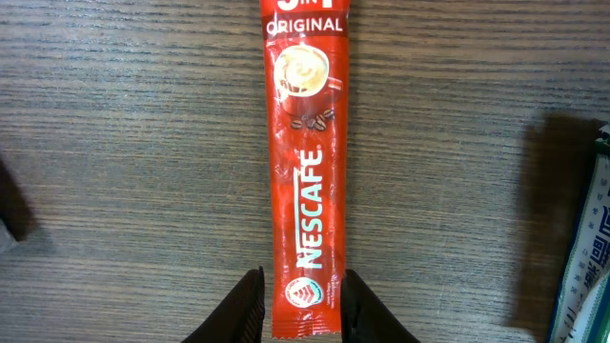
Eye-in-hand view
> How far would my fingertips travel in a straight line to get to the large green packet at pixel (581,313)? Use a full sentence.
From the end effector fingertips to the large green packet at pixel (581,313) it is 10.3 cm.
